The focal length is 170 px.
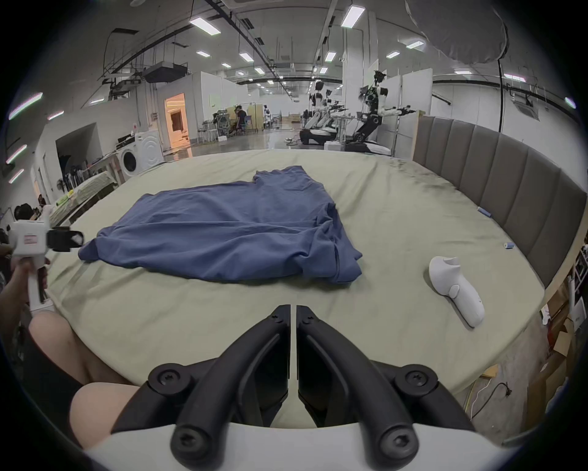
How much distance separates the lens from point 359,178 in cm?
55.4

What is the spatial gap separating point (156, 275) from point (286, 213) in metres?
0.274

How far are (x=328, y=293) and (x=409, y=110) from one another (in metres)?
2.800

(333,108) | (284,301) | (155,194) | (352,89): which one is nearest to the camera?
(284,301)

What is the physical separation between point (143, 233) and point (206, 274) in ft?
0.779

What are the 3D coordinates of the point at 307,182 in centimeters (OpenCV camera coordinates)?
(4.0, -15.3, 49.1)

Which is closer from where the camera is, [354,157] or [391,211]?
[391,211]

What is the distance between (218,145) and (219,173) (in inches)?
196.87

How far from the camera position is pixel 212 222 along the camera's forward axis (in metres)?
0.321

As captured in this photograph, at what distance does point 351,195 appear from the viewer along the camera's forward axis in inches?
17.36

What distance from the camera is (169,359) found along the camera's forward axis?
12.8 cm

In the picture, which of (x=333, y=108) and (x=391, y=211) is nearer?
(x=391, y=211)

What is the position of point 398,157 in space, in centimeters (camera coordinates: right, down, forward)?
(201.1, -150.2, 274.3)

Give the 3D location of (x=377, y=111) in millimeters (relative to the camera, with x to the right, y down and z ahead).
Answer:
(1178, -1746, 1854)

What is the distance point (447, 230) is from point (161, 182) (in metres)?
1.038

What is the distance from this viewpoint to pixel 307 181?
1.651ft

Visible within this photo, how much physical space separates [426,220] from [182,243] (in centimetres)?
54.3

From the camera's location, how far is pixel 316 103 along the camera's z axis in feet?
10.223

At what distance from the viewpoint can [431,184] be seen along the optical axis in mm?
579

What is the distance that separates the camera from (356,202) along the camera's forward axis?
41.0 cm

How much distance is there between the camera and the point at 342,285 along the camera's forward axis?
22.2 centimetres

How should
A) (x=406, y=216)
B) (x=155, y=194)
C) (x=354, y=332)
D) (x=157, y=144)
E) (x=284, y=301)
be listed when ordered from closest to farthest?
(x=354, y=332)
(x=284, y=301)
(x=406, y=216)
(x=155, y=194)
(x=157, y=144)
